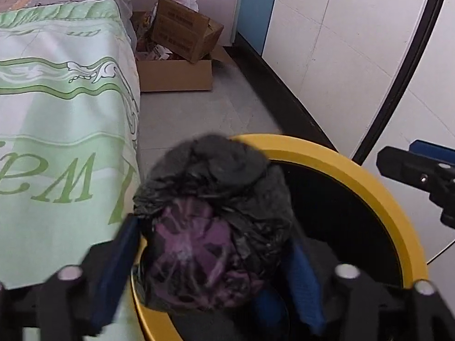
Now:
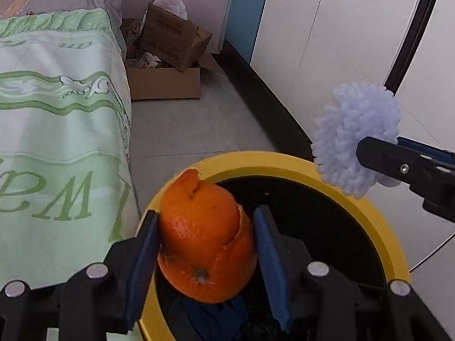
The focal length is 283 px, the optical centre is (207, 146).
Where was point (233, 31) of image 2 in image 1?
[245, 23]
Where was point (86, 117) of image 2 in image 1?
[91, 101]
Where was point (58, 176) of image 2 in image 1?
[60, 158]
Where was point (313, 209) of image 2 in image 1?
[327, 196]
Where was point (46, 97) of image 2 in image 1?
[51, 82]
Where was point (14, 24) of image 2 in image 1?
[22, 15]
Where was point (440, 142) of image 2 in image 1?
out of view
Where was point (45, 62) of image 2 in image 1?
[52, 49]
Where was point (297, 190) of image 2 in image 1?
[310, 175]
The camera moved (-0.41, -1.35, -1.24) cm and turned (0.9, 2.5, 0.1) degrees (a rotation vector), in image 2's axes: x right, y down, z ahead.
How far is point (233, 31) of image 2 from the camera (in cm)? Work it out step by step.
Match in image 1: (245, 23)
Lens distortion: too large to triangulate
Depth ≈ 146.2 cm
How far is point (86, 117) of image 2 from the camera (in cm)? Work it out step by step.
Match in image 1: (91, 101)
Lens distortion: too large to triangulate
Depth ≈ 30.8 cm
